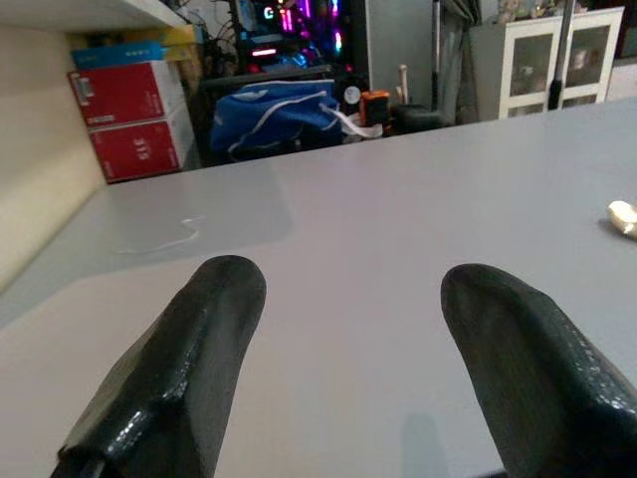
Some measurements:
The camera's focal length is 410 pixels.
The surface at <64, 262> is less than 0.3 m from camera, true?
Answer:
no
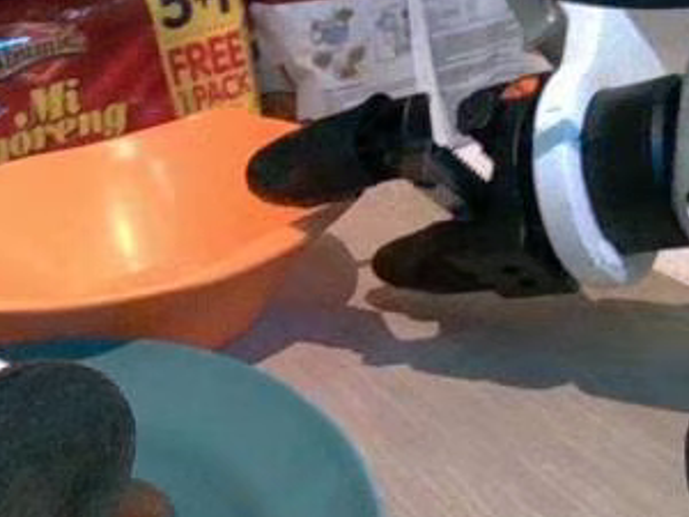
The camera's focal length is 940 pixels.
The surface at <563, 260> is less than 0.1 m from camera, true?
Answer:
no
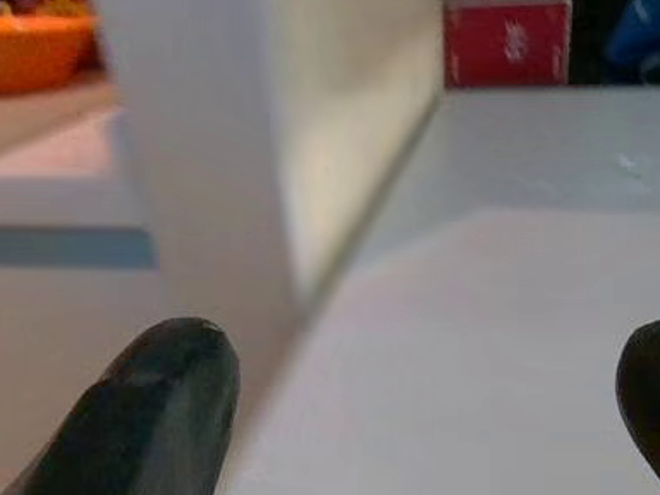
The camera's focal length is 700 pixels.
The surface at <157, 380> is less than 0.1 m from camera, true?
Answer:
yes
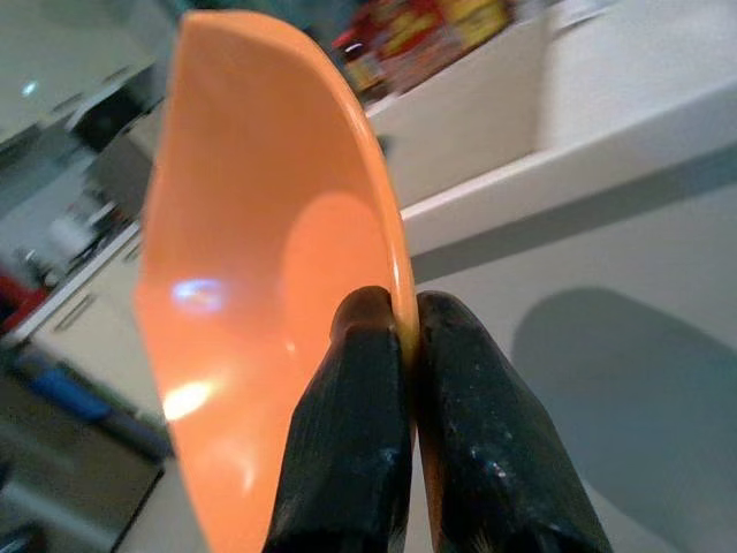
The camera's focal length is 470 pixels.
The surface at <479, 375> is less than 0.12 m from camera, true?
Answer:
yes
